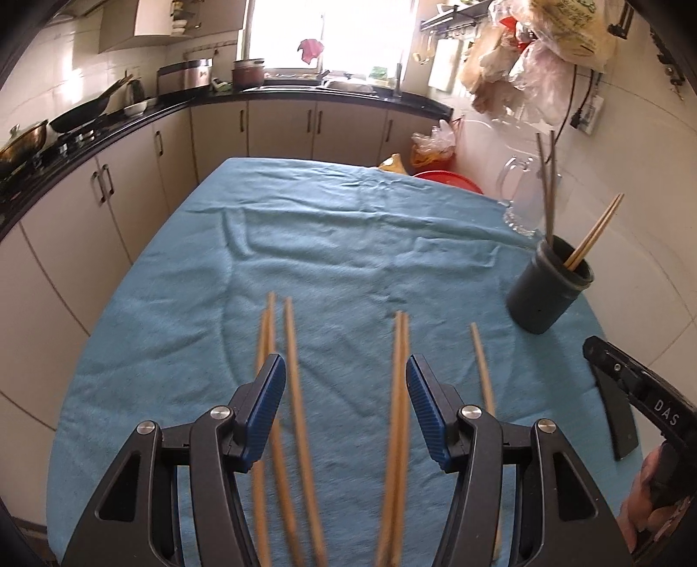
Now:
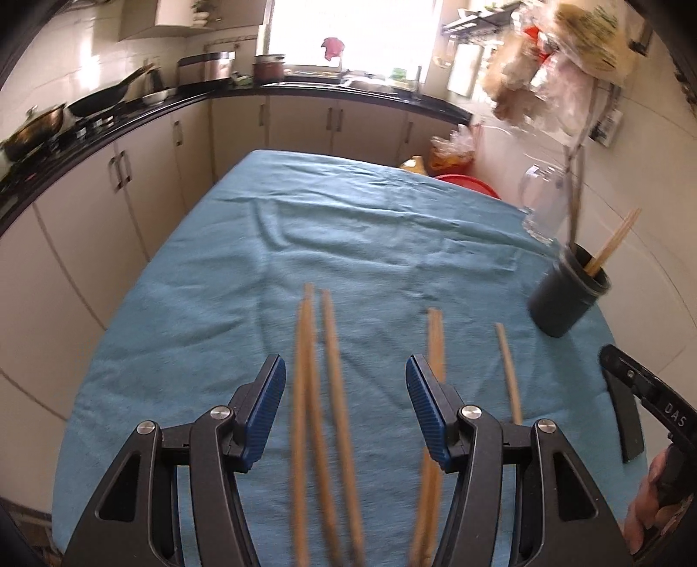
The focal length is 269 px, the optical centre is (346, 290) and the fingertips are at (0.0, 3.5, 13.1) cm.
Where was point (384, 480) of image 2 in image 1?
[346, 489]
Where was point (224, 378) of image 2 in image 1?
[189, 389]
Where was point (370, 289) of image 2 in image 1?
[335, 295]
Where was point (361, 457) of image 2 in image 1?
[322, 466]
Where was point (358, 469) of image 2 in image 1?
[319, 478]
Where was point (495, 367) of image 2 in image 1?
[468, 369]
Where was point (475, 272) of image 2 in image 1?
[449, 270]
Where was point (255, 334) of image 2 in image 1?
[219, 346]
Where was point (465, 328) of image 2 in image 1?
[436, 330]
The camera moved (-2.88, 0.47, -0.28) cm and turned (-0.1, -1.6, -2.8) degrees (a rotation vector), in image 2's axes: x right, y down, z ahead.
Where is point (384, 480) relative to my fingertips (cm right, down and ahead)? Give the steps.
Same point in image 1: (346, 489)
Lens distortion: too large to triangulate
Depth by eye: about 14.9 cm
Right of the camera: about 2.6 cm
Down from the camera: about 13.0 cm
From the fingertips = (right, down, depth) - fingertips = (2.6, 13.0, 14.9) - (0.0, 3.5, 13.1) = (2.6, 9.5, 1.8) cm
Between the fingers? no
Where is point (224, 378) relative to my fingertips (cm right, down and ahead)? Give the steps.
Same point in image 1: (189, 389)
Lens distortion: too large to triangulate
Depth by eye: about 18.1 cm
Right of the camera: about -9.2 cm
Down from the camera: about 6.6 cm
From the fingertips = (right, down, depth) - fingertips = (-9.2, 6.6, 18.1) - (0.0, 3.5, 13.1) = (-9.2, 3.1, 5.0) cm
Between the fingers? no
